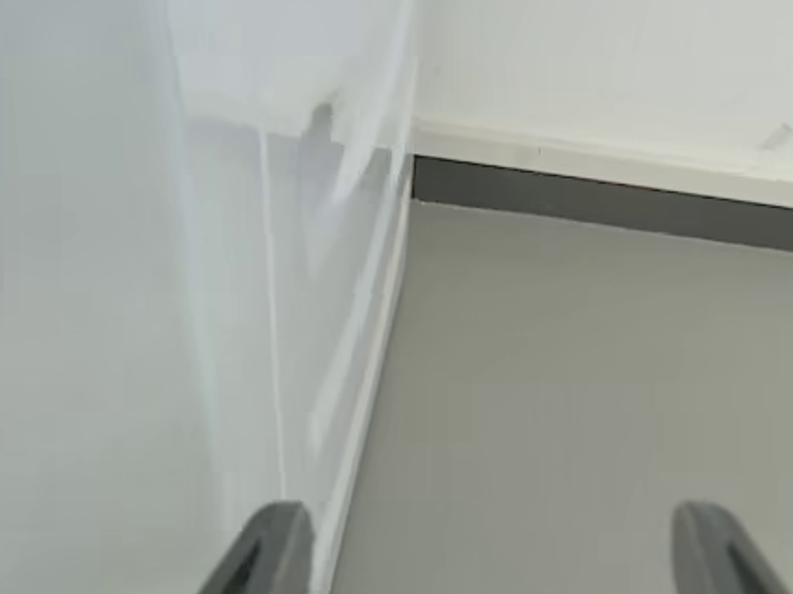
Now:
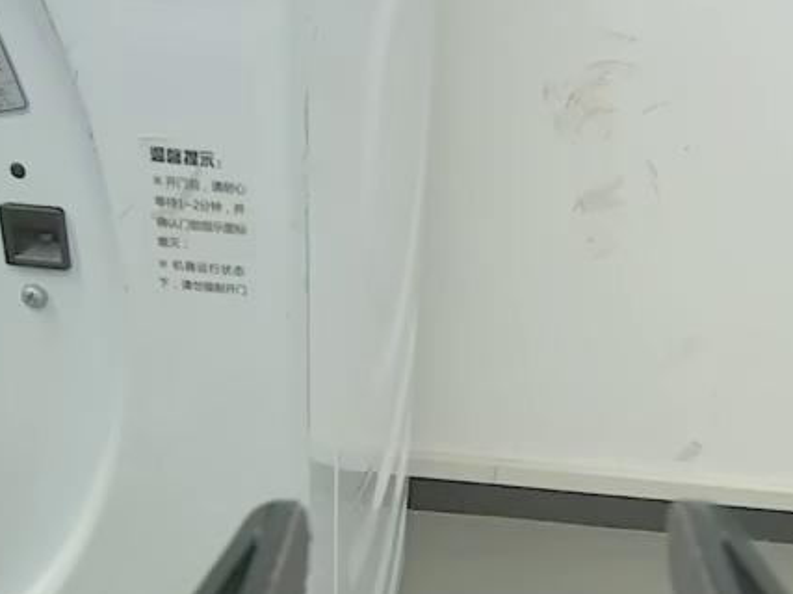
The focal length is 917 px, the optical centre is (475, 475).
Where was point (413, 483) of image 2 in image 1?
[417, 163]
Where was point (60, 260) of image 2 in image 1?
out of view
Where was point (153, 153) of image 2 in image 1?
out of view
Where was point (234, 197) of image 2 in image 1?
out of view
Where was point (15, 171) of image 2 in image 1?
out of view
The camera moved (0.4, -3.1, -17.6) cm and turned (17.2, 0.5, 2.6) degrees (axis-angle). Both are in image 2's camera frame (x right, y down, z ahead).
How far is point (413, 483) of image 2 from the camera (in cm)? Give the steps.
In image 1: (417, 163)
Lens distortion: small
Without the rotation = (417, 163) rotated by (-17.2, -0.5, -2.6) degrees = (405, 452)
Parallax in y = 452 - 483 = -31 px
Pixels from centre = 452 - 475 = -23 px
Depth = (focal length * move down - pixels from centre * move ahead) / parallax = (917 * (-3.1) - (-23) * (-17.6)) / (-31) = (-2842.7 - 404.8) / (-31) = -3247.5 / (-31) = 104.8 cm
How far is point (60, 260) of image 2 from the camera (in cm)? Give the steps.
In image 1: out of view, so can't triangulate
Depth ~ 32.9 cm
